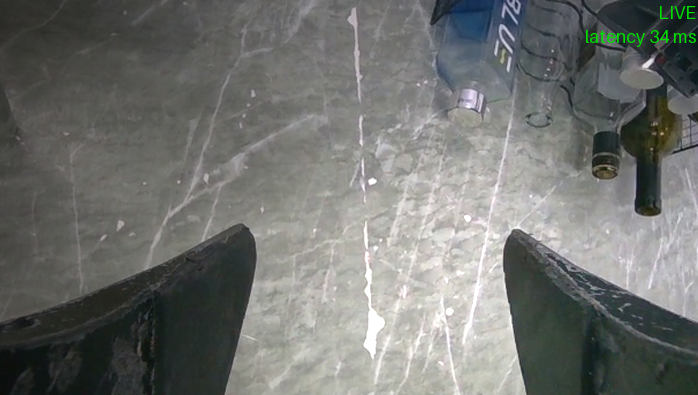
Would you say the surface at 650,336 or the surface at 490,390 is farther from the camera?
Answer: The surface at 490,390.
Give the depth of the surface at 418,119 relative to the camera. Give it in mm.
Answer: About 494 mm.
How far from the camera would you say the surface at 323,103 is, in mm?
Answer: About 449 mm.
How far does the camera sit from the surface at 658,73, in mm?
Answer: About 355 mm.
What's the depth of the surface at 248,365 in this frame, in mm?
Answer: About 379 mm.
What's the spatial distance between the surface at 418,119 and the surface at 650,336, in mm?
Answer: About 440 mm.
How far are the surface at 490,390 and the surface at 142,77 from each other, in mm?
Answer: About 407 mm.
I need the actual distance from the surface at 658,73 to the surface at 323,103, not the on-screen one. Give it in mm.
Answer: About 277 mm.
